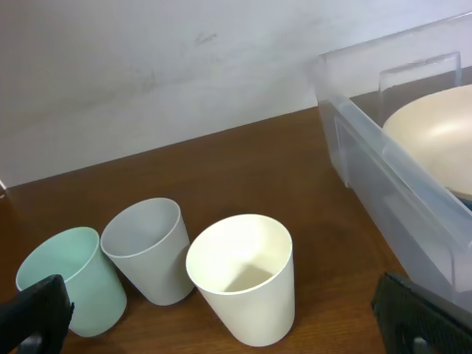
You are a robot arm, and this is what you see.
Q1. If this photo were flipped left-to-right, would the white cup located at (144, 235) be to the left or right of the mint green cup located at (68, 256)?
[A] right
[B] left
A1. [B] left

Q2. Making a two-panel strip of the white cup located at (144, 235) and the mint green cup located at (68, 256) arranged as they are in the photo, which panel goes on the left, the mint green cup located at (68, 256) or the white cup located at (144, 235)?
[A] the white cup
[B] the mint green cup
A2. [B] the mint green cup

